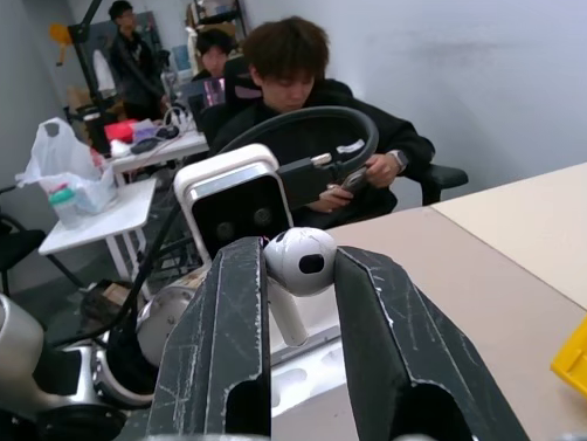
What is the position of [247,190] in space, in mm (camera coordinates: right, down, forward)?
(-19, -12, 189)

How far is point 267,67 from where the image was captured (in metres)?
1.18

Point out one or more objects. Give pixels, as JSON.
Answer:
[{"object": "side table", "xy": [114, 219]}]

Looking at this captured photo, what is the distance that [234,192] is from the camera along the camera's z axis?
0.19m

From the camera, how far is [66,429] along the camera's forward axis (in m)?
0.31

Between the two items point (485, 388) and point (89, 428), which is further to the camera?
point (89, 428)

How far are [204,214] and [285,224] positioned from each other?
0.04 metres

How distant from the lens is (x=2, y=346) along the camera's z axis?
0.27 metres

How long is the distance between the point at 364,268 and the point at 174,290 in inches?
9.22

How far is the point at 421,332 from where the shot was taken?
0.07 m

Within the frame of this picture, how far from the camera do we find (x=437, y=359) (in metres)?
0.06

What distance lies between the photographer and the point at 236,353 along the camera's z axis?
2.40 inches

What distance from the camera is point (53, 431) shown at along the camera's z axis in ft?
1.01

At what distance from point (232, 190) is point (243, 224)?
0.64 inches

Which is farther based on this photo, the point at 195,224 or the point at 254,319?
the point at 195,224

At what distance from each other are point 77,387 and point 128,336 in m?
0.06

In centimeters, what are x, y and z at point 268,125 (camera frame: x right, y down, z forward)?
(-1.6, -5.8, 28.4)
